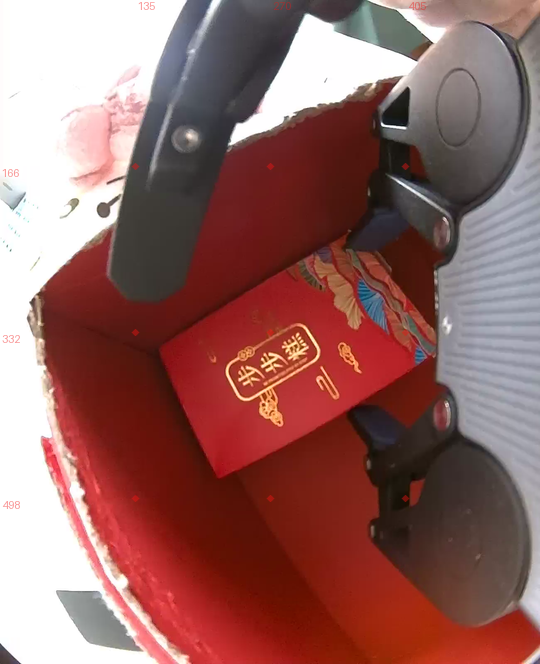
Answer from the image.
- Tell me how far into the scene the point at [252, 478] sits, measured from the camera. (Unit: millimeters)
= 179
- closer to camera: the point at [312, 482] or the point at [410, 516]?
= point at [410, 516]
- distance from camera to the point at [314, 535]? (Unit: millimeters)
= 163
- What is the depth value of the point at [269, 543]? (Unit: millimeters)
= 154
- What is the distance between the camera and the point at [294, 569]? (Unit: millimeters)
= 153
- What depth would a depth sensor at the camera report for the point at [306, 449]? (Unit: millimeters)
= 182
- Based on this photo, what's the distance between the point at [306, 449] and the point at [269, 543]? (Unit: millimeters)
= 66
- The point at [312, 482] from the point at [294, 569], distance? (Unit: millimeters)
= 65
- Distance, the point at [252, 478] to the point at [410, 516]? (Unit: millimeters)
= 132
